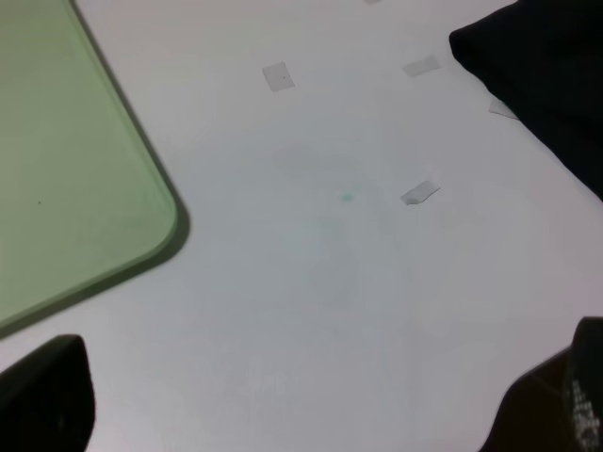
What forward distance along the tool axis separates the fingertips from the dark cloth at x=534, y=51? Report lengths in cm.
38.0cm from the fingertips.

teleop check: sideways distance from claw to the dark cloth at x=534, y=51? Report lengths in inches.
Around 7.2in right.

